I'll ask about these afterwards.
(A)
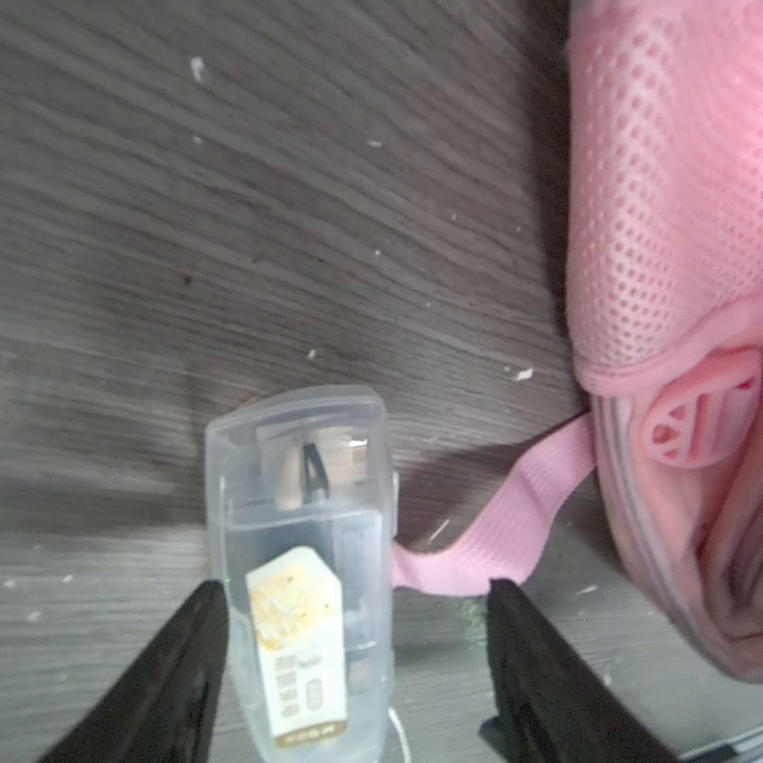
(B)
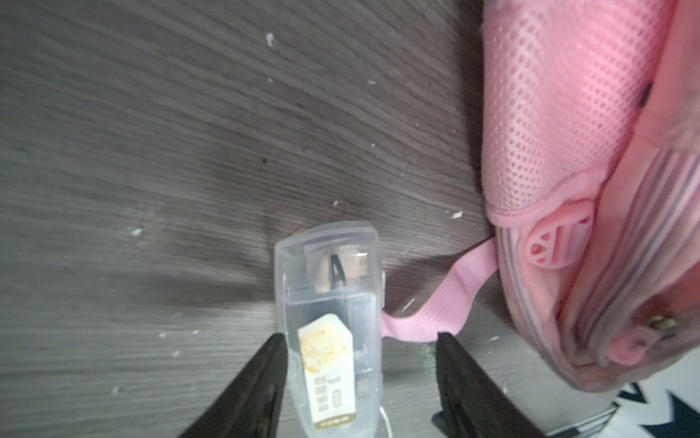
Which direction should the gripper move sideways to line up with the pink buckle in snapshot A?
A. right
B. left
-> A.
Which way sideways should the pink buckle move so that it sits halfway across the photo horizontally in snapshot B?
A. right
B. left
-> B.
